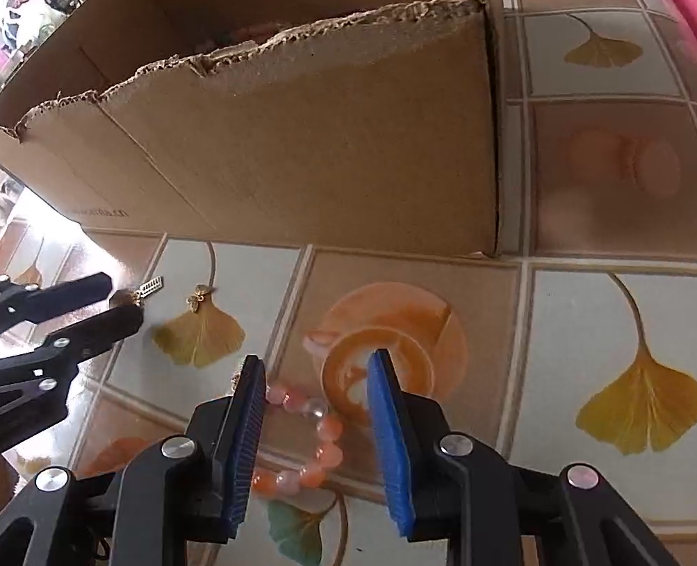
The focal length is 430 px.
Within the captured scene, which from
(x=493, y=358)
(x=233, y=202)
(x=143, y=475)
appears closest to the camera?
(x=143, y=475)

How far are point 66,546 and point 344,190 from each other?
13.5 centimetres

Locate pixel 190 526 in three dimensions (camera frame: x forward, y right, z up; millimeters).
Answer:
(63, -27, -44)

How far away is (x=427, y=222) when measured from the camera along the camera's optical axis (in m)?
0.156

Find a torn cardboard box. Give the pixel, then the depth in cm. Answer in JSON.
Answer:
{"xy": [318, 138], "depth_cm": 12.7}

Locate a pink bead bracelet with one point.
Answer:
(311, 447)

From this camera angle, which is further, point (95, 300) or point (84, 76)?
point (84, 76)

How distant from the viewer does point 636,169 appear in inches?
6.24

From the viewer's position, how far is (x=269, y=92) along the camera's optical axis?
111mm

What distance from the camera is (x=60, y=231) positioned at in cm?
28.0

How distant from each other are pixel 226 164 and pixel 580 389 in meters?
0.155

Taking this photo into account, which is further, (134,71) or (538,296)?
(134,71)

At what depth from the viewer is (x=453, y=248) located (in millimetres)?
169

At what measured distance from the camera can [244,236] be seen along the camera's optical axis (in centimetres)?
21.0

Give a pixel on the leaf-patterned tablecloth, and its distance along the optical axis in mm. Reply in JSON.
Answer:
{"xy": [631, 333], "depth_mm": 134}

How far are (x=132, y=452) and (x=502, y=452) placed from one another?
163 millimetres

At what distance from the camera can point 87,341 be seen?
0.172 meters

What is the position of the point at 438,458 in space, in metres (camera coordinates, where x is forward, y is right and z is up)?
(0.077, 0.018, -0.034)

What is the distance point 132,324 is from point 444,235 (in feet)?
0.508

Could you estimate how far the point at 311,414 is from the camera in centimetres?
16.2
